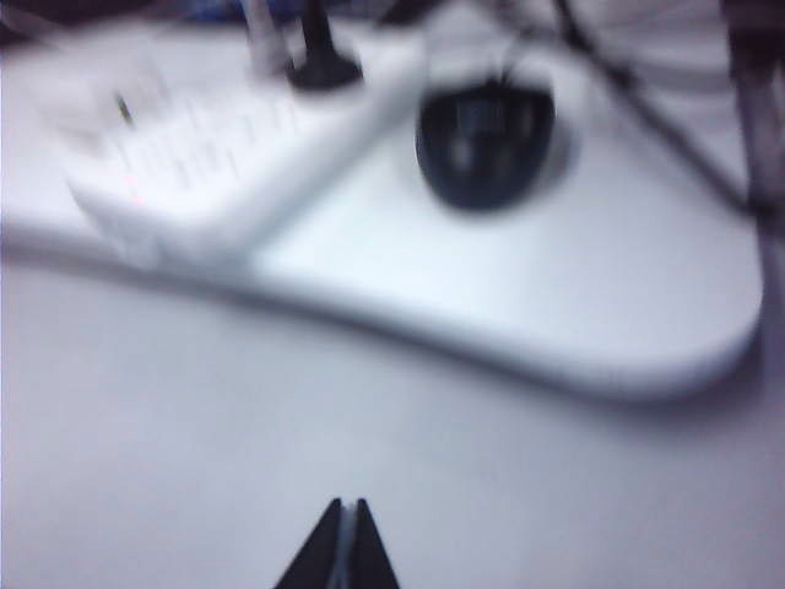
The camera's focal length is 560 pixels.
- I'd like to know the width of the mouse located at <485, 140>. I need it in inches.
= 2.4
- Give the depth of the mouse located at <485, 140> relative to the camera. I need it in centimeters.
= 22.7
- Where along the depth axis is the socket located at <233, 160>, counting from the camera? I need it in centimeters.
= 23.5
